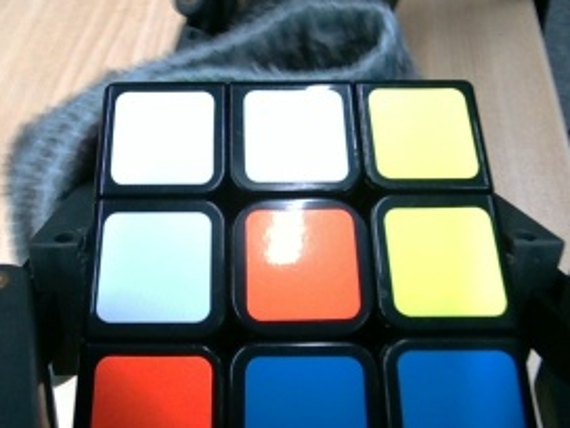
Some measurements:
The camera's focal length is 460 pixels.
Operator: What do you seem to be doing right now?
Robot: I seem to be gripping or about to grip a puzzle cube.
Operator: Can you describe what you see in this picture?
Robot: A puzzle cube with white, yellow, orange, red, blue and pale blue squares is seen up close between dark gripper parts, with grey fuzzy material and a light wood-look surface behind it.
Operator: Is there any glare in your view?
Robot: Yes, a bright reflection on the central square.
Operator: From where the camera stands, is the cloth at x=302, y=43 or pixel x=179, y=248 closer?
Robot: pixel x=179, y=248
